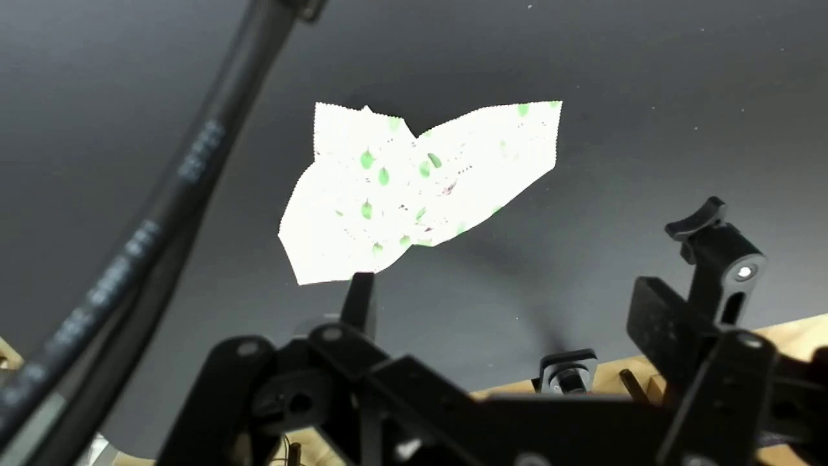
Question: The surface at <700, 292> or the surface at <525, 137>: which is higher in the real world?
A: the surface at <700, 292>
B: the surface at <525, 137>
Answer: A

